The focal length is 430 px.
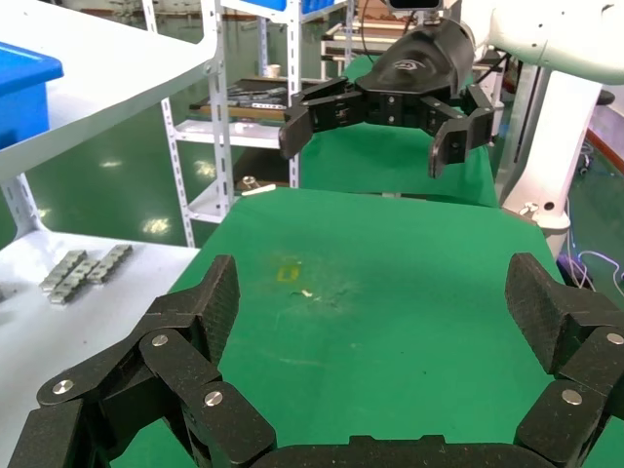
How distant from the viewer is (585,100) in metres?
1.401

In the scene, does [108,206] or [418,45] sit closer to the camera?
[418,45]

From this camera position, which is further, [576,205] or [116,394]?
[576,205]

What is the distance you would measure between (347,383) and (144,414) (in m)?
0.402

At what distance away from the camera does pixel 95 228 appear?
85.49 inches

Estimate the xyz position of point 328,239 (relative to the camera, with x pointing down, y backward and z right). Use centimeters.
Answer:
(0.9, -71.4, 2.8)

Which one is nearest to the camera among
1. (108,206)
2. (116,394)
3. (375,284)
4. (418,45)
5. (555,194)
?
(116,394)

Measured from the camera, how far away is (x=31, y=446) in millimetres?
81

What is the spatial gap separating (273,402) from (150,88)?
394 millimetres

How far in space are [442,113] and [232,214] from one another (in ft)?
1.783

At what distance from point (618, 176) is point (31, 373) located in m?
3.501

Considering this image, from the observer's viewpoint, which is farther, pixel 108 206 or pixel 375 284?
pixel 108 206

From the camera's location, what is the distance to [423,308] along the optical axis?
580mm

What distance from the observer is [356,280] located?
0.629 meters

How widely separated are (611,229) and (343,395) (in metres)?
2.503

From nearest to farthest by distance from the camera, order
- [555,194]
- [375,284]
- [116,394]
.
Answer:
[116,394] → [375,284] → [555,194]

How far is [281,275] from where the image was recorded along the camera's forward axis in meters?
0.635

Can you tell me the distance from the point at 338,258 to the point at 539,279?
1.780 ft

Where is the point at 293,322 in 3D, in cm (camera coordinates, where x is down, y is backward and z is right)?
(11.6, -55.8, -2.2)

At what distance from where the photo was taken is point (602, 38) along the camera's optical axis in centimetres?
48.4

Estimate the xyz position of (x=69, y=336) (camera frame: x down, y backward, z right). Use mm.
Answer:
(155, -659, -363)

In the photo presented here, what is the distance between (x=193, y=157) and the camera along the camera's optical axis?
110.96 inches

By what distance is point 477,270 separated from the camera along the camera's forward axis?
0.650 meters
